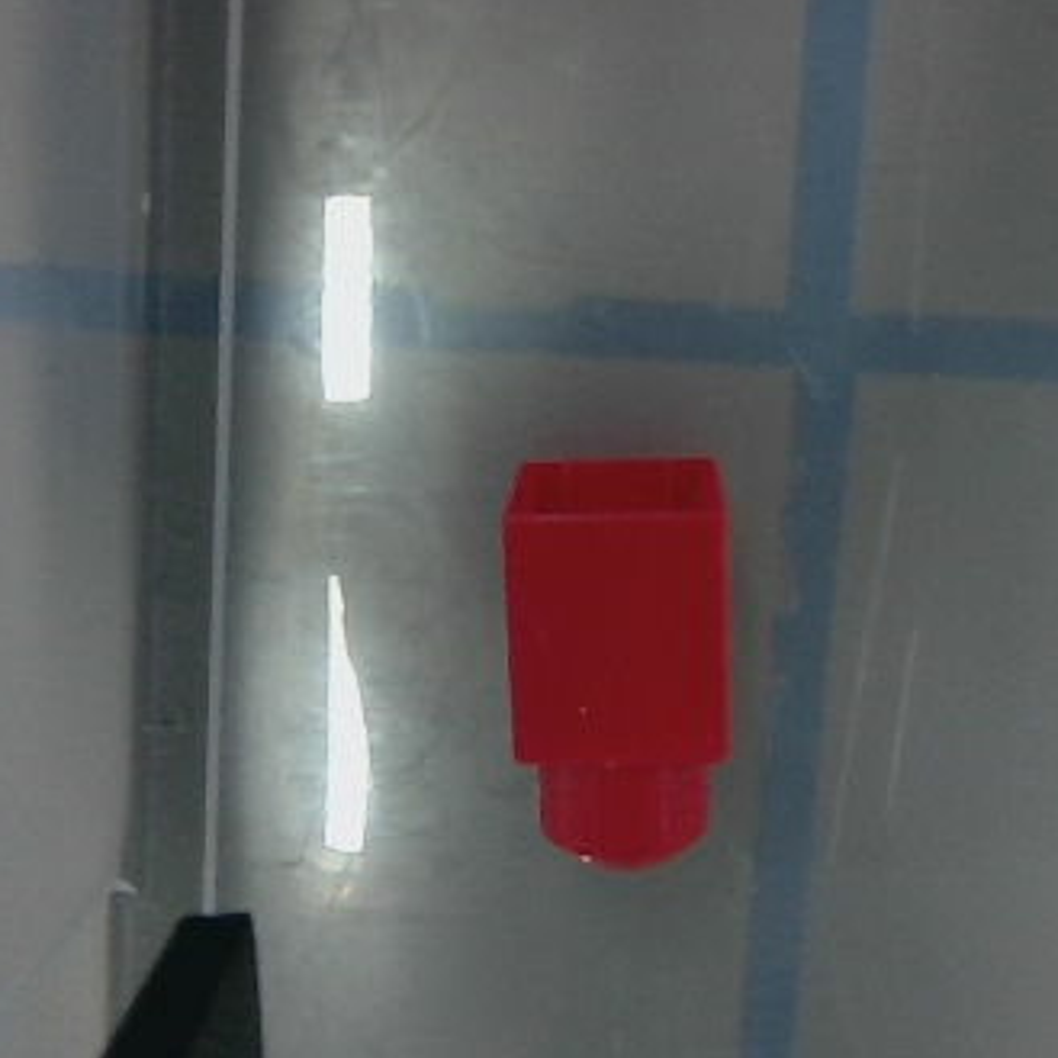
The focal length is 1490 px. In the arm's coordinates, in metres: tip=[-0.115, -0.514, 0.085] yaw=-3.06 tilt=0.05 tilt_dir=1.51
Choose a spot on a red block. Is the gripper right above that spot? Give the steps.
Red block: pixel (619, 657)
Where the gripper would land: (681, 759)
Error right in the image ~ -0.008 m
Error up in the image ~ 0.016 m
Image right, in the arm's axes = (cos(yaw), sin(yaw)) = (cos(-3.06), sin(-3.06)) = (-0.997, -0.082)
Image up, in the arm's axes = (-sin(yaw), cos(yaw)) = (0.082, -0.997)
Move = error right * image right + error up * image up = -0.008 * (-0.997, -0.082) + 0.016 * (0.082, -0.997) = (0.009, -0.015) m
New position = tip + move = (-0.115, -0.514) + (0.009, -0.015) = (-0.106, -0.529) m
Length of the move = sqrt(0.009**2 + (-0.015)**2) = 0.017 m
Lined up (within 0.02 m)? 0.017 < 0.02, so yes
